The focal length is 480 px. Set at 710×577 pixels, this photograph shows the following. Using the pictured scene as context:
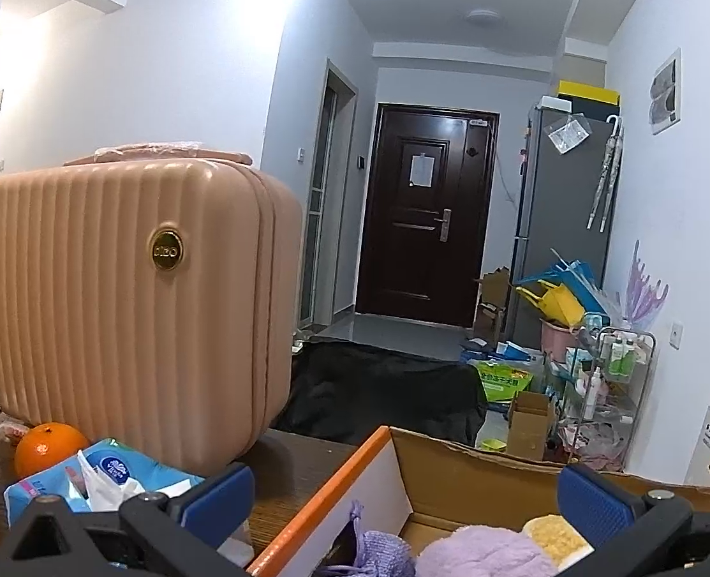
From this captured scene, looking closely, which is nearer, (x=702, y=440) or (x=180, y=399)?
(x=180, y=399)

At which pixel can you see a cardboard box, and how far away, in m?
(474, 473), 0.289 m

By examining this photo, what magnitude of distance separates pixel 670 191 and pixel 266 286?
191.3 centimetres

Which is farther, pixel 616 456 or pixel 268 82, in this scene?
pixel 268 82

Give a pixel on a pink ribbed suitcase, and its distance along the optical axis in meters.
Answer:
(136, 313), 0.303 meters

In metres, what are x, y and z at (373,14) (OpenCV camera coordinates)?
(0.093, -2.335, 3.575)

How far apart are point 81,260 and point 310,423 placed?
89.7cm

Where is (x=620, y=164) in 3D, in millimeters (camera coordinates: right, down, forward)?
(1520, -772, 2430)

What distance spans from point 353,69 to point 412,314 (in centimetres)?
239.4

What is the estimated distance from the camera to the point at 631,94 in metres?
2.254

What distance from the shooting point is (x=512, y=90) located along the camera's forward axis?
4113 mm

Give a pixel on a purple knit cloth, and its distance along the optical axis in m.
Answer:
(372, 562), 0.199 m

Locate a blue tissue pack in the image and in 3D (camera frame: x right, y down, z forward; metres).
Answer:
[104,486], at (-0.134, 0.097, 0.209)

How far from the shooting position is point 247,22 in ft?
8.117

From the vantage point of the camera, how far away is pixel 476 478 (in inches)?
11.39

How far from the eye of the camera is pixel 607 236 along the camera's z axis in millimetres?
2539

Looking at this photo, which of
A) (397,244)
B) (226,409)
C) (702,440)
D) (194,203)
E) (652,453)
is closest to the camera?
(194,203)

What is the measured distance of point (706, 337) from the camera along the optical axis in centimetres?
118.7

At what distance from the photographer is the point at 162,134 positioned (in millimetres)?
2663

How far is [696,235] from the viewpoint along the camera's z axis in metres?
1.350

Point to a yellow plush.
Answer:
(557,533)

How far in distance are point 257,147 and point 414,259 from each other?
2425 mm
